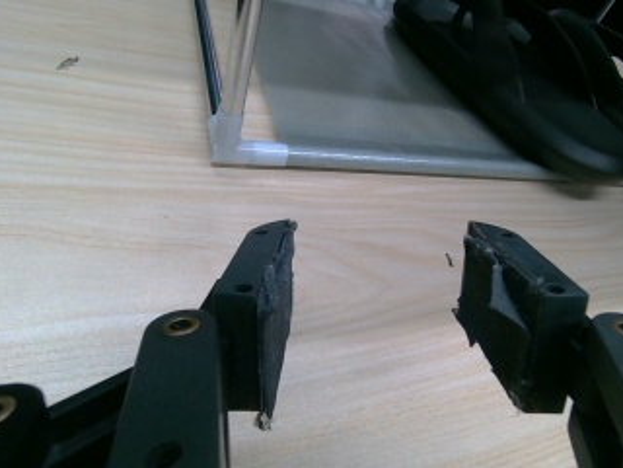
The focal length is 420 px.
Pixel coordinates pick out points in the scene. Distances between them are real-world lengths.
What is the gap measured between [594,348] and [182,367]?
0.208 feet

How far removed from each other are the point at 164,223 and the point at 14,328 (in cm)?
6.1

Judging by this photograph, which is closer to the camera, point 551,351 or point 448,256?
point 551,351

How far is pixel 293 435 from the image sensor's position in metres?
0.13

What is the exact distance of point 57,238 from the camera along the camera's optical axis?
6.22 inches

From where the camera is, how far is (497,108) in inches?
10.88

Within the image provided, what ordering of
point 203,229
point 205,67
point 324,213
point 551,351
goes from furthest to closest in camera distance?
point 205,67 > point 324,213 > point 203,229 > point 551,351

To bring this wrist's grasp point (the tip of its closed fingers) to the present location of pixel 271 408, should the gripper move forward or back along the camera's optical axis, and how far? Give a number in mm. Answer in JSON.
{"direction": "back", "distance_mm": 30}

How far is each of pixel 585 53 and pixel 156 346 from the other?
0.39m

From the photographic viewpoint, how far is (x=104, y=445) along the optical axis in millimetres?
63

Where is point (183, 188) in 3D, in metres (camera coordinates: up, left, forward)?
(0.020, 0.056, 0.190)

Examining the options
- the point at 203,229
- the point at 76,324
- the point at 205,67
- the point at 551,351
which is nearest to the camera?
the point at 551,351

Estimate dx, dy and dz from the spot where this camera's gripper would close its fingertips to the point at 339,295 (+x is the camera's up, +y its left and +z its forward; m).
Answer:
(-0.017, 0.006, 0.059)

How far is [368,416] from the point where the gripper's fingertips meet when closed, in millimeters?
61

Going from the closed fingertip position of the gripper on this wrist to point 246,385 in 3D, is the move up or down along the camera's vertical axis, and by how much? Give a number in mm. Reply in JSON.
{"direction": "down", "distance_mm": 20}

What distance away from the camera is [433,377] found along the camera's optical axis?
0.16 meters

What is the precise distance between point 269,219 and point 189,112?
82 millimetres

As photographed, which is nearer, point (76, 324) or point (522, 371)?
point (522, 371)

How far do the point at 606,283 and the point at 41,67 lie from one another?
0.32 metres

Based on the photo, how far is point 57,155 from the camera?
0.18 m

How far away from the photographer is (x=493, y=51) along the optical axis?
0.948ft

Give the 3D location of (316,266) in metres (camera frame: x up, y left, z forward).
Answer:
(-0.014, -0.002, 0.179)

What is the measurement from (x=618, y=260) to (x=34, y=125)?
0.32m

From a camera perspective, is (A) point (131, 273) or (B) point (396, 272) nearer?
(A) point (131, 273)

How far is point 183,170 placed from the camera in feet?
0.65

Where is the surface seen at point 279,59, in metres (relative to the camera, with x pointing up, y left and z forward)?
(0.116, 0.021, 0.283)

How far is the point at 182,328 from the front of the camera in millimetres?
72
